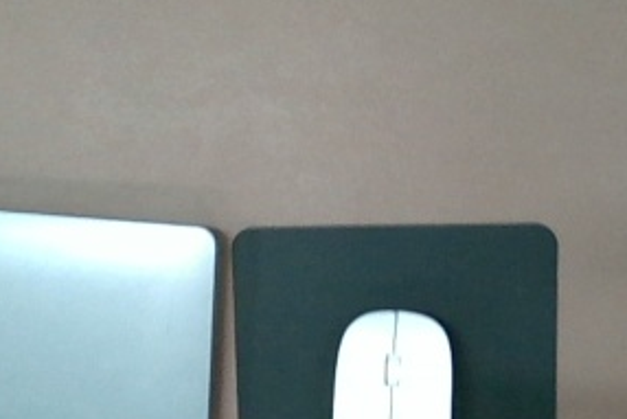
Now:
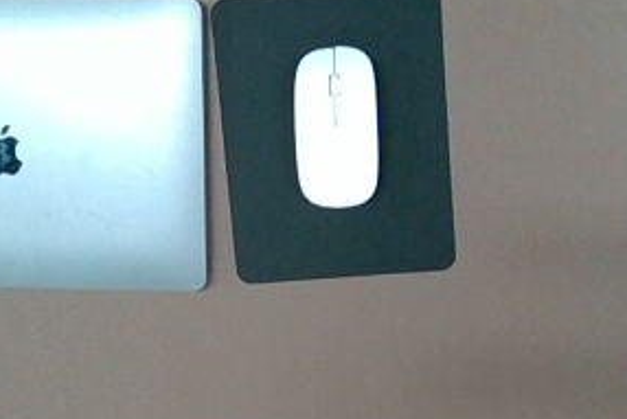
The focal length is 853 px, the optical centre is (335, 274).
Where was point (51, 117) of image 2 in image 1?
[14, 369]
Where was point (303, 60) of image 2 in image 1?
[353, 325]
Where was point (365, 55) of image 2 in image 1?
[439, 328]
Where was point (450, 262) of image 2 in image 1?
out of view
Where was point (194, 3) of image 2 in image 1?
[208, 238]
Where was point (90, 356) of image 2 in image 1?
out of view
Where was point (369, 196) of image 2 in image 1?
out of view
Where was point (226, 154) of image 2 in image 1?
out of view
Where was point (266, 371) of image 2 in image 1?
out of view
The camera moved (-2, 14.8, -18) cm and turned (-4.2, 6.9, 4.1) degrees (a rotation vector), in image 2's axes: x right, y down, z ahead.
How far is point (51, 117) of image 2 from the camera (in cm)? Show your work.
Match in image 1: (14, 369)
Lens distortion: small
Without the rotation = (14, 369) rotated by (4.2, -6.9, -4.1) degrees = (-101, 337)
Shift in y = 337 - 117 = 220 px
Pixels from centre = 337 - 274 = 63 px
Depth = (focal length * move down - pixels from centre * move ahead) / shift = (853 * 14.8 - 63 * (-18)) / 220 = (12624.4 - (-1134)) / 220 = 13758.4 / 220 = 62.5 cm
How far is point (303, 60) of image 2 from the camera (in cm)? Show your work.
Match in image 1: (353, 325)
Lens distortion: small
Without the rotation = (353, 325) rotated by (4.2, -6.9, -4.1) degrees = (251, 265)
Shift in y = 265 - 60 = 205 px
Pixels from centre = 265 - 274 = -9 px
Depth = (focal length * move down - pixels from centre * move ahead) / shift = (853 * 14.8 - (-9) * (-18)) / 205 = (12624.4 - 162) / 205 = 12462.4 / 205 = 60.8 cm
